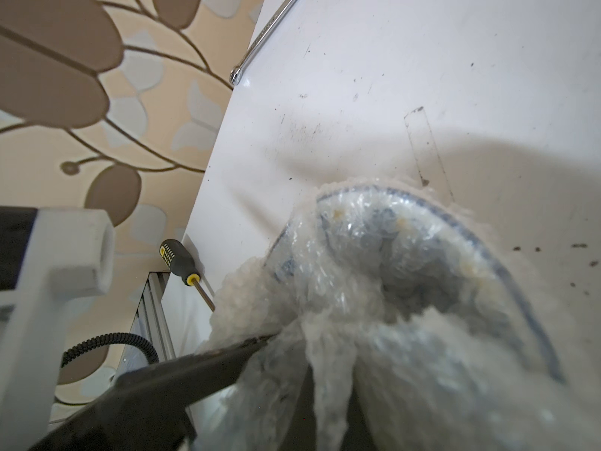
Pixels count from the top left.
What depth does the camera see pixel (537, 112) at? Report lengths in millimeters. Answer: Around 96 millimeters.
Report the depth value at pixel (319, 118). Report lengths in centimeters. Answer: The camera is 20.4 centimeters from pixel (319, 118).
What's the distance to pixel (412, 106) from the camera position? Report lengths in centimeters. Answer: It's roughly 13.9 centimeters from the lens.
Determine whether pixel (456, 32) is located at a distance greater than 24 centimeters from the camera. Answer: No.
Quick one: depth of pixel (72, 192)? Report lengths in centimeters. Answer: It's 38.6 centimeters away.
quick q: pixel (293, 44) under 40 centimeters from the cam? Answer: Yes.
